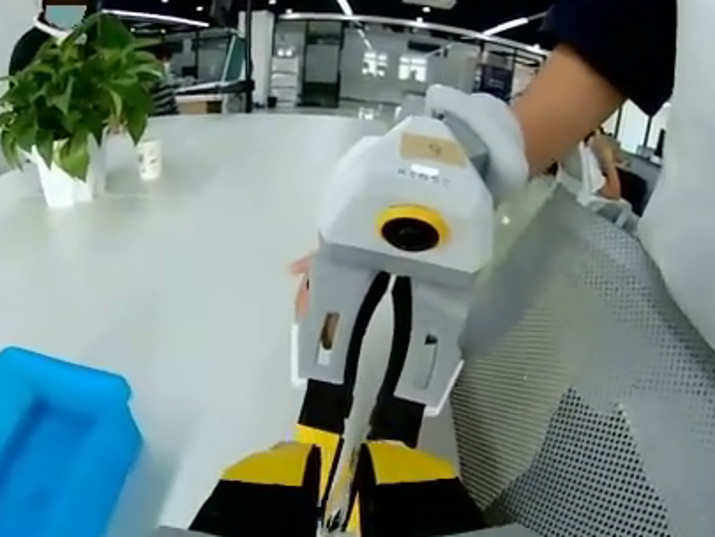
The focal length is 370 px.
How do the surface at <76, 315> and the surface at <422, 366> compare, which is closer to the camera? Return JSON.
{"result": "surface at <422, 366>"}

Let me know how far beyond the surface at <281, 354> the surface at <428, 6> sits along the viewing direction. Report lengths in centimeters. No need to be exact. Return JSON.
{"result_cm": 433}

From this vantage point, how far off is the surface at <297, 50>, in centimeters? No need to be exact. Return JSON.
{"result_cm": 494}

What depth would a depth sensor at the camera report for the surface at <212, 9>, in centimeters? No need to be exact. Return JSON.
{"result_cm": 130}

